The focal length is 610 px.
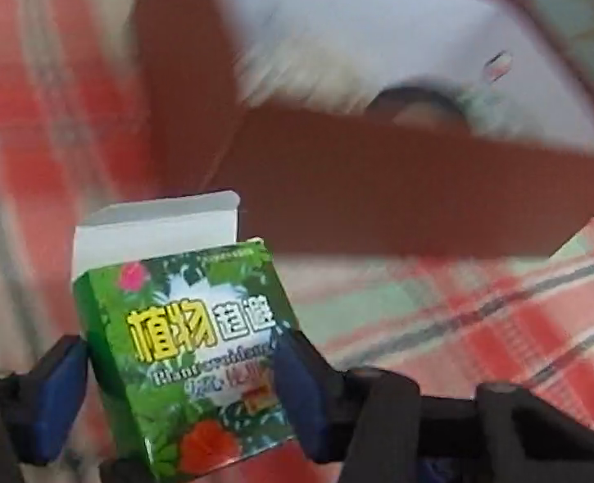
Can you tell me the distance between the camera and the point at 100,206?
0.889ft

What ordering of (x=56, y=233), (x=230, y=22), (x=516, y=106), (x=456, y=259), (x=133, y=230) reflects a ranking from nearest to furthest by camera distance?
1. (x=133, y=230)
2. (x=230, y=22)
3. (x=56, y=233)
4. (x=456, y=259)
5. (x=516, y=106)

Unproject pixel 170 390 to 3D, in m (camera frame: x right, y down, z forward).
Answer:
(-0.029, 0.035, 0.139)

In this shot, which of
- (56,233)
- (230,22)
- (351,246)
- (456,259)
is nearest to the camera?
(230,22)

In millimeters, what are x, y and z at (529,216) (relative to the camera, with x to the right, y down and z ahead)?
(137, -13, 340)

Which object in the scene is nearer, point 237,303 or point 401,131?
point 237,303

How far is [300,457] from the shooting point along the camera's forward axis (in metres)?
0.231

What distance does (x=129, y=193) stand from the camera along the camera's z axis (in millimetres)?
284

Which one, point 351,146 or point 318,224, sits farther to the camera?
point 318,224

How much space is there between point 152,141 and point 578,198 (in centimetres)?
24.9

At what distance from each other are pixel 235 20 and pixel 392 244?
14.7cm

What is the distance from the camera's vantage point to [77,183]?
0.274 m

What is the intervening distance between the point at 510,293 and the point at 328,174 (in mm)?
176

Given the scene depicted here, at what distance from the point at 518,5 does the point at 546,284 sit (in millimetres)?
212

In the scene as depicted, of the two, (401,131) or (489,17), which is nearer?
(401,131)

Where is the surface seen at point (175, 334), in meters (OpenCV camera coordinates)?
(-0.029, 0.023, 0.145)

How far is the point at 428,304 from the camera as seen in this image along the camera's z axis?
0.321 metres

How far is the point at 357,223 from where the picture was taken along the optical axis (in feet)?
0.941

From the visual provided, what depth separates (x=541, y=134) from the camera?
1.375 ft

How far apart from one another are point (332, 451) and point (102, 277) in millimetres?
72

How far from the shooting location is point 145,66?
0.324 meters

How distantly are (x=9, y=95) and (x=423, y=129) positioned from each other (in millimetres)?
211

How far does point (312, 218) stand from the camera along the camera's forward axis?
0.273 m
